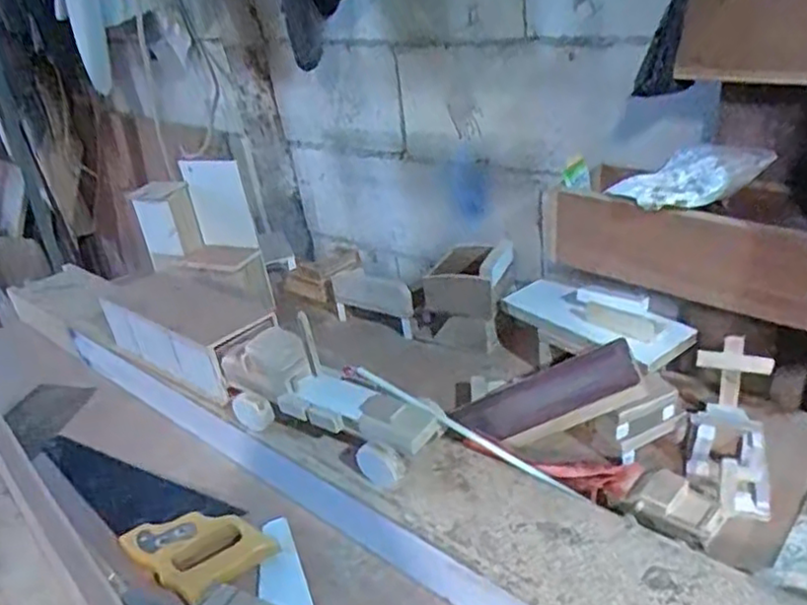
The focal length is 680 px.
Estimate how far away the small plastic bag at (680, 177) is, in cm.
75.8
